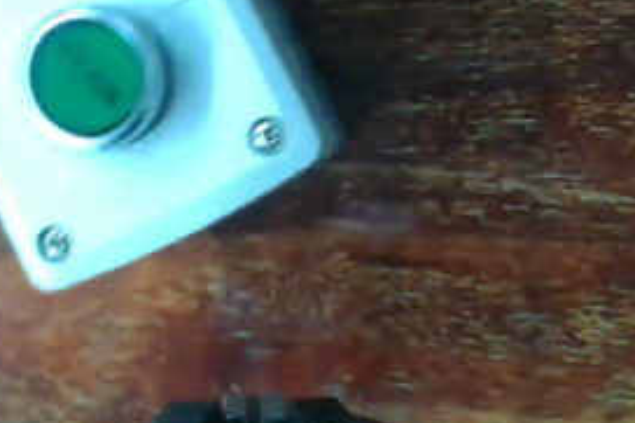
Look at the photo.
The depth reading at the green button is 209 mm.
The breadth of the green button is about 23 mm.
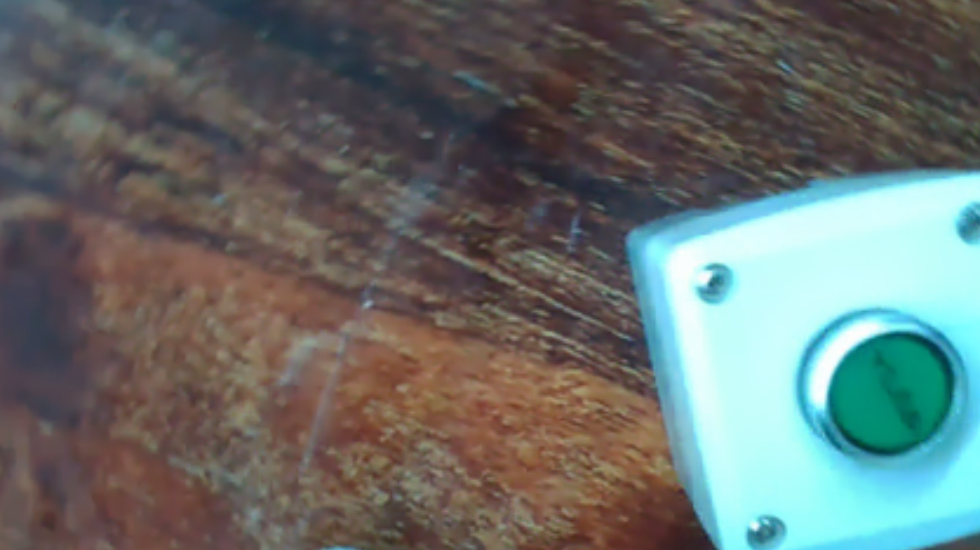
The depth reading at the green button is 199 mm.
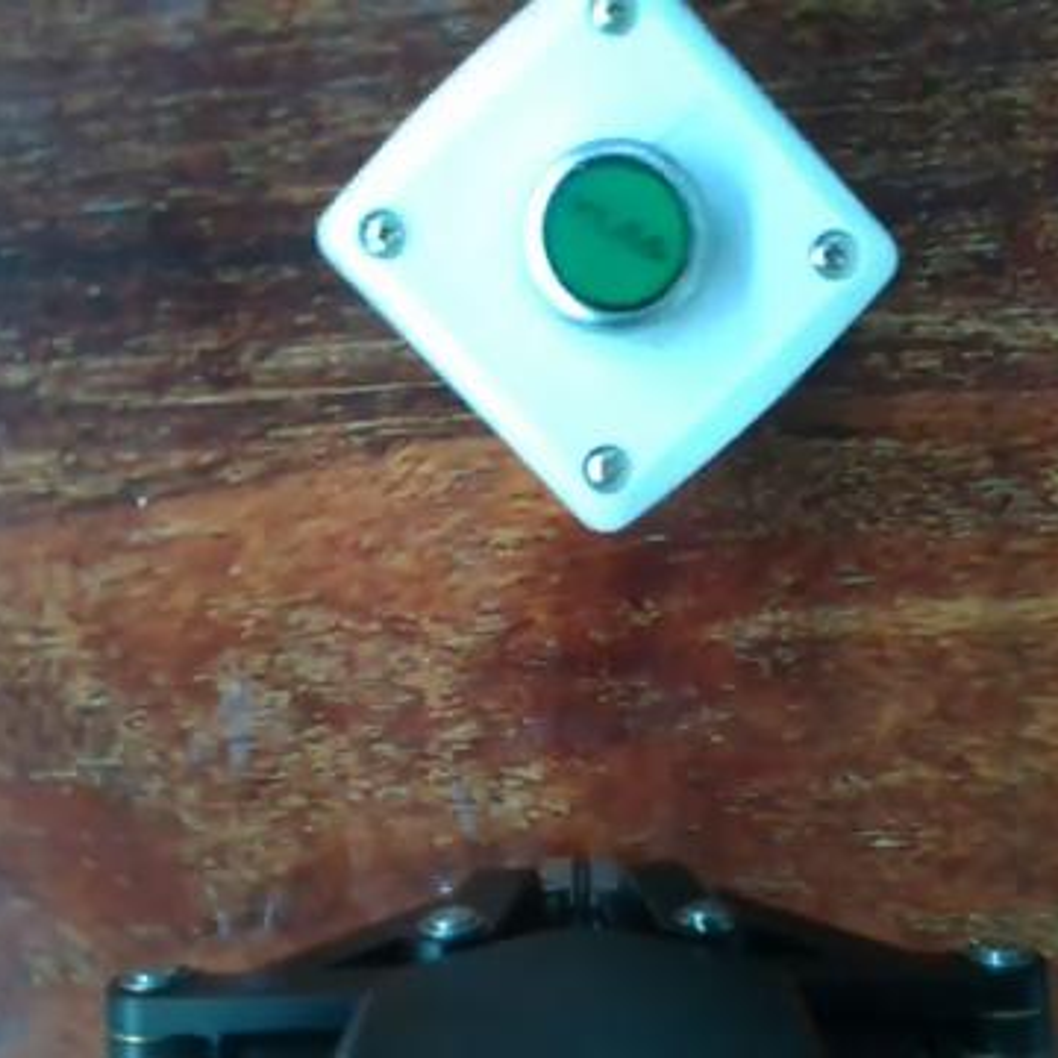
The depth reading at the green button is 204 mm.
